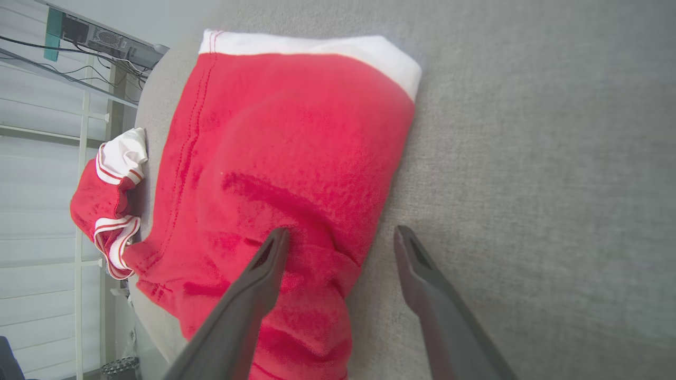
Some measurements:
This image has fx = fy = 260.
| viewer distance to the surface at (120, 338) | 165.0 cm |
| viewer distance to the surface at (367, 25) | 12.4 cm |
| viewer distance to the surface at (617, 338) | 6.4 cm |
| viewer distance to the surface at (623, 192) | 6.6 cm |
| viewer distance to the surface at (56, 301) | 148.7 cm |
| viewer distance to the surface at (628, 209) | 6.5 cm |
